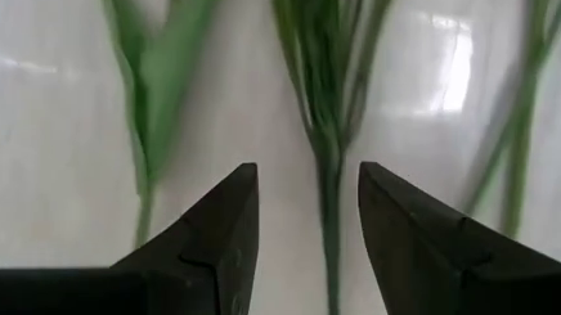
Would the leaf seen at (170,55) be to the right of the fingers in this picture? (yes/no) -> no
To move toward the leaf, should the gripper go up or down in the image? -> up
